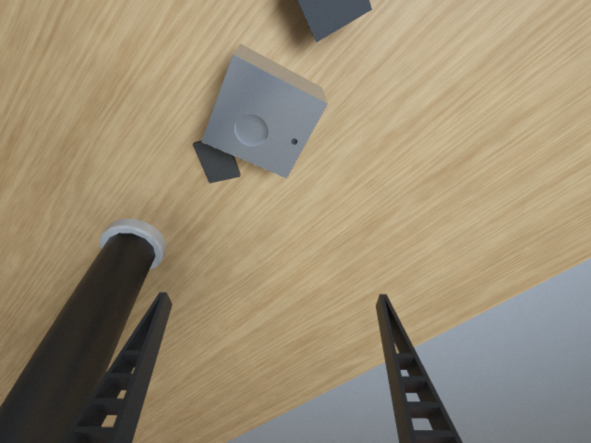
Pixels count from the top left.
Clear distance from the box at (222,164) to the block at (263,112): 7 millimeters
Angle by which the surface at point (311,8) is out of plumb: 90 degrees
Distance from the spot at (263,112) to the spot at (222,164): 116 millimeters
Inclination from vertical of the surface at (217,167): 90 degrees
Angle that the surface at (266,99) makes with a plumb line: 90 degrees
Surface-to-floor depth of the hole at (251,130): 8 millimeters
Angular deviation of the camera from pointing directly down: 36 degrees
